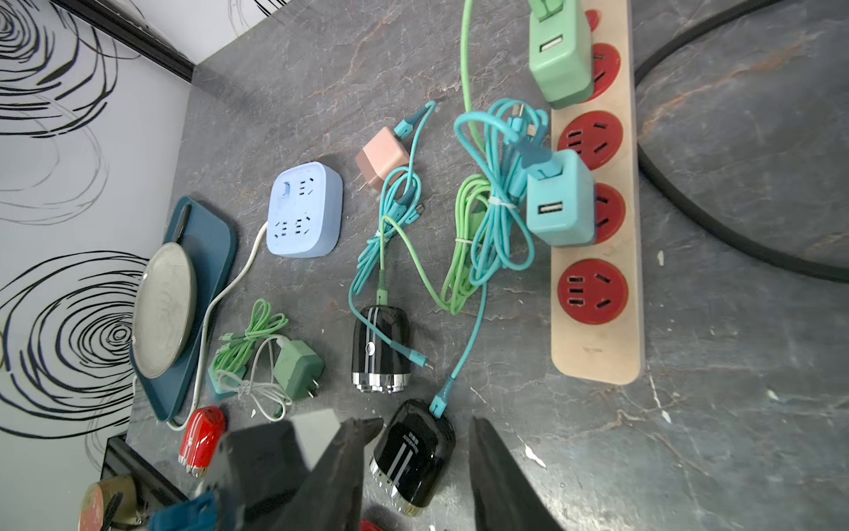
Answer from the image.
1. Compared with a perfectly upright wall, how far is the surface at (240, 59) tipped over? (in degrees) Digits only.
90
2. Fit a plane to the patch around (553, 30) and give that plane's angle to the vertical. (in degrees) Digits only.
81
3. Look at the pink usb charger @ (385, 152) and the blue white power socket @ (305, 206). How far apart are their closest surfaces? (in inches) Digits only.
1.4
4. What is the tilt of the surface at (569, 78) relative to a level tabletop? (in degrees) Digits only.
87
